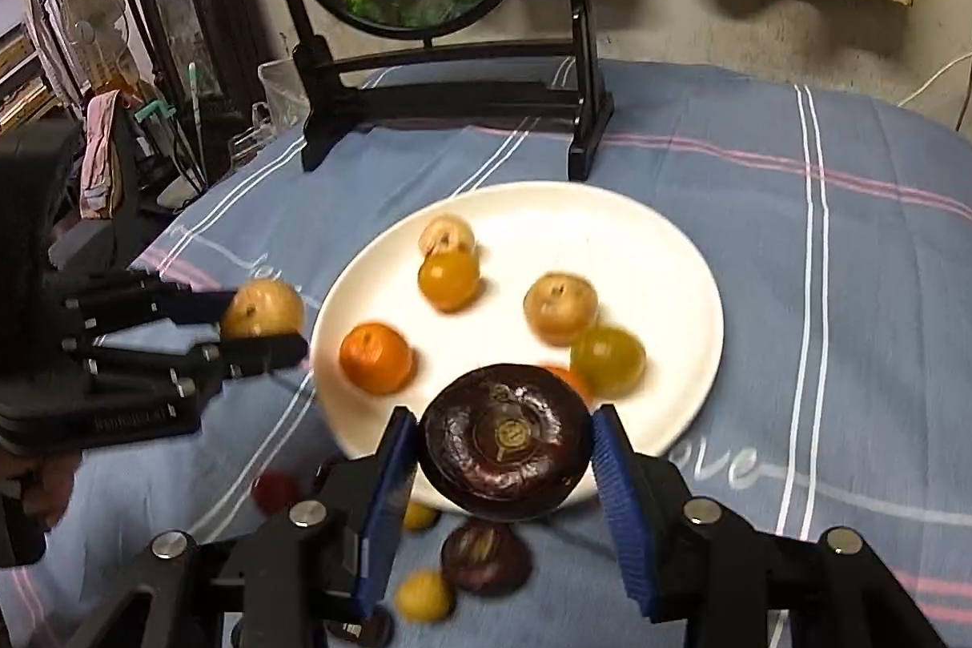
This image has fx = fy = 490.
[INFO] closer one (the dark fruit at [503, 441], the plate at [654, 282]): The dark fruit.
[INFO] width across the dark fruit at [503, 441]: 0.039 m.
